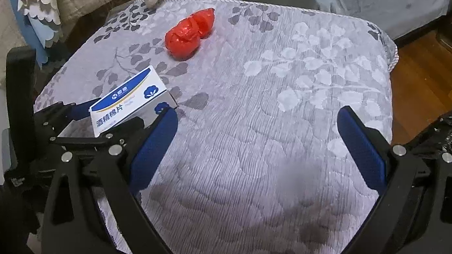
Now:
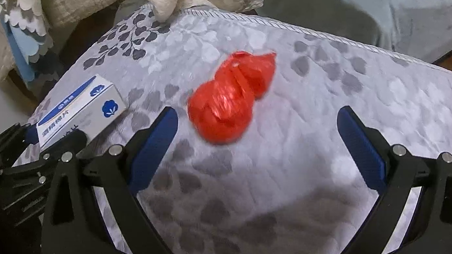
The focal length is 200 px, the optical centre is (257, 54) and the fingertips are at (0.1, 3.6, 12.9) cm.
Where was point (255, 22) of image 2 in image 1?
[211, 0]
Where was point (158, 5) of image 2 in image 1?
out of view
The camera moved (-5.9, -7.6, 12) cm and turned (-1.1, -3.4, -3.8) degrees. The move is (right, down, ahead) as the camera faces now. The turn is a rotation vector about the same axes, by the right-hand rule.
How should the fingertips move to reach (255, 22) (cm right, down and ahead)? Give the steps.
In image 1: (211, 0)
Lens distortion: too large to triangulate
Estimated depth ≈ 25.5 cm
Right of the camera = (x − centre x) × depth ÷ focal length = (255 − 257) × 25.5 ÷ 200 = -0.3 cm
Down from the camera = (y − centre y) × depth ÷ focal length = (22 − 54) × 25.5 ÷ 200 = -4.1 cm
Offset = (right, down, depth) − fingertips = (-0.3, -4.1, 25.5) − (0.1, 3.6, 12.9) = (-0.4, -7.7, 12.6) cm
Between the fingers? no
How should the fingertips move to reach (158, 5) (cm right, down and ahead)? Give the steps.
In image 1: out of view, so can't triangulate
Estimated depth ≈ 24.5 cm
Right of the camera ≈ -13.7 cm
Down from the camera ≈ -6.8 cm
Offset = (right, down, depth) − fingertips = (-13.7, -6.8, 24.5) − (0.1, 3.6, 12.9) = (-13.8, -10.4, 11.6) cm
Between the fingers? no
